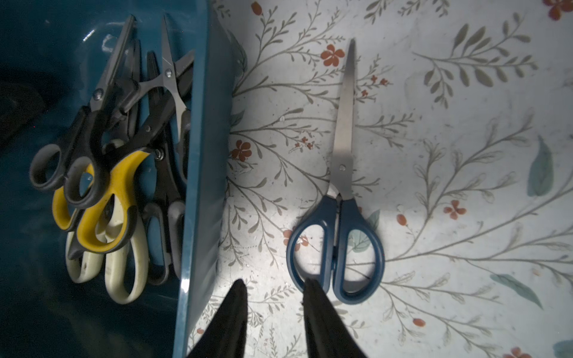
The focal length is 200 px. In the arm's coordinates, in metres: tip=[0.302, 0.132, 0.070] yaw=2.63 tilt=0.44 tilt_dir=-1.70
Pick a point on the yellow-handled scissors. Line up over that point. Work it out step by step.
Yellow-handled scissors: pixel (114, 191)
Going straight down, the gripper lands at: (291, 245)
Error right in the picture ~ -0.134 m
Error up in the picture ~ 0.035 m
Picture right, in the arm's axes = (cos(yaw), sin(yaw)) = (cos(2.63), sin(2.63)) = (-0.872, 0.490)
Picture up, in the arm's axes = (-sin(yaw), cos(yaw)) = (-0.490, -0.872)
Move = error right * picture right + error up * picture up = -0.134 * (-0.872, 0.490) + 0.035 * (-0.490, -0.872) = (0.100, -0.096) m
Goal = tip + move = (0.302, 0.132) + (0.100, -0.096) = (0.402, 0.036) m
Length of the move = sqrt(0.100**2 + (-0.096)**2) = 0.139 m
Lined up already (within 0.02 m)? 0.139 >= 0.02, so no
